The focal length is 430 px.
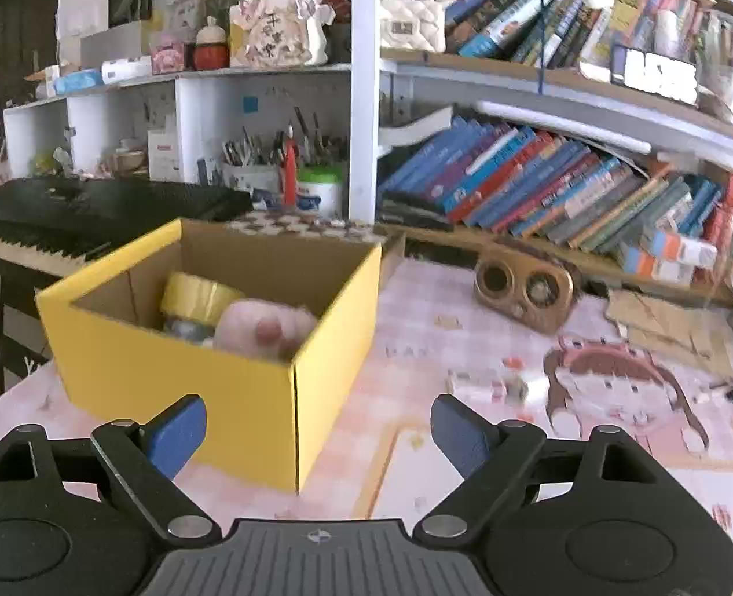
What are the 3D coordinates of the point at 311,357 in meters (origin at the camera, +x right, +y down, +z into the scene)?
(-0.032, 0.035, 0.253)

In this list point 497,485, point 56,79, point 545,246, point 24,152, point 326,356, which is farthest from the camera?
point 24,152

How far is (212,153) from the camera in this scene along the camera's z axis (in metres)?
0.885

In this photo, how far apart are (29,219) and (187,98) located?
1.425 ft

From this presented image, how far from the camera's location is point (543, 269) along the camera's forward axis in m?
0.483

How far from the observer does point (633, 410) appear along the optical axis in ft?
1.239

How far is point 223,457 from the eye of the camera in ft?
0.921

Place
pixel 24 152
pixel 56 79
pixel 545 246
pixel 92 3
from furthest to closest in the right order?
pixel 24 152 > pixel 92 3 > pixel 56 79 > pixel 545 246

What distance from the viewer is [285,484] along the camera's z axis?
277 millimetres

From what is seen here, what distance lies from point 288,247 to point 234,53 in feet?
1.605

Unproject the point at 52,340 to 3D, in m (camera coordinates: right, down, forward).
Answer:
(-0.255, 0.036, 0.286)

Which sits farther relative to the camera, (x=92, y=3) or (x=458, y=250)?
(x=92, y=3)

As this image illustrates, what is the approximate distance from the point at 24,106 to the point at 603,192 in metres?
1.455

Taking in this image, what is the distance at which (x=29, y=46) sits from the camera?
102.7 cm

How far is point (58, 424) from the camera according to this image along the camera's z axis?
0.297 m

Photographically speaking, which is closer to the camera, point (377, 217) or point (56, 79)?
point (377, 217)

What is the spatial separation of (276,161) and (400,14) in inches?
16.94

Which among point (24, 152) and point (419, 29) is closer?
point (419, 29)

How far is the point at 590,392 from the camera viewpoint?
403 millimetres

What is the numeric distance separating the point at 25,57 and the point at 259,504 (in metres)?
1.765

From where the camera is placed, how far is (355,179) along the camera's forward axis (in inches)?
25.98

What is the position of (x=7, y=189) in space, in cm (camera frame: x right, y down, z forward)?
(-99.5, -31.1, 87.6)

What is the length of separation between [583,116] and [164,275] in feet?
2.356
